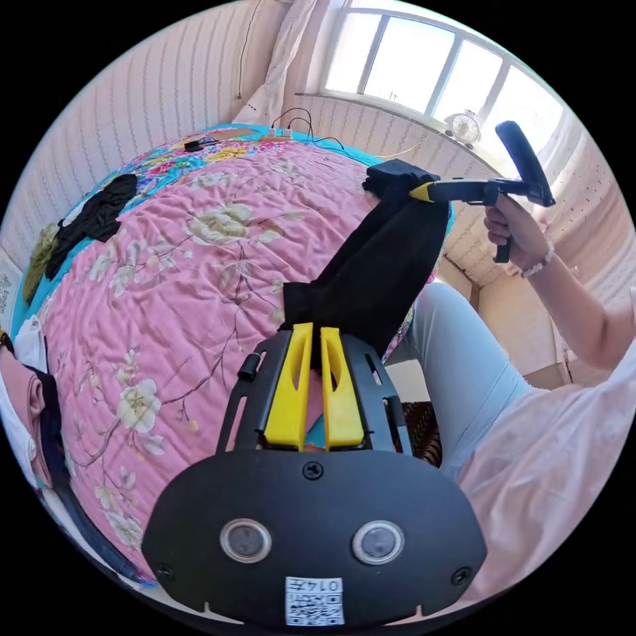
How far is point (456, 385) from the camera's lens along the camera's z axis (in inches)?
10.68

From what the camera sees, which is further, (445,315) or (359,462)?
(445,315)

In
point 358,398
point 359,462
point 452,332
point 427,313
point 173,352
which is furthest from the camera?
point 427,313

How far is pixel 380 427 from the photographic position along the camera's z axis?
6.2cm

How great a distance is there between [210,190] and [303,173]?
30.4 cm

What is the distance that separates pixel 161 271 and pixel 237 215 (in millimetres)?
211

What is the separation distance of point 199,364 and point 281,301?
0.159 m

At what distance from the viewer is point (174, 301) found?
0.259 meters

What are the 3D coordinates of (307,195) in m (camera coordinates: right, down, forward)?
(-0.037, -0.342, 0.430)

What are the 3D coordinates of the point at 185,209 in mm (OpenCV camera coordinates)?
(-352, -294, 349)

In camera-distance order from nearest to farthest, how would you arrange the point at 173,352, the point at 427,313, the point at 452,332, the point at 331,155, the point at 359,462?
the point at 359,462 < the point at 173,352 < the point at 452,332 < the point at 427,313 < the point at 331,155

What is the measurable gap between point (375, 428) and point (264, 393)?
0.154ft

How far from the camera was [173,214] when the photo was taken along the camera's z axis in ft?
1.100

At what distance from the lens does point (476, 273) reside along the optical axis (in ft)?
4.050

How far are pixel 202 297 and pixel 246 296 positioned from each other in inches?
3.05

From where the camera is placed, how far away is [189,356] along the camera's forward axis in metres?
0.227

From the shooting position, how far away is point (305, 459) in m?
0.048

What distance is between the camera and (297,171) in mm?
506

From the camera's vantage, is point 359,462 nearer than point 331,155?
Yes

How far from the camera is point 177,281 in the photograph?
27.6 cm

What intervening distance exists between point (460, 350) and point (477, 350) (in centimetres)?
3.5

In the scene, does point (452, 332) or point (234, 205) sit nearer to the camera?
point (452, 332)

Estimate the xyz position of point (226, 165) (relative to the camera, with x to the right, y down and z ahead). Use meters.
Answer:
(-0.343, -0.570, 0.478)
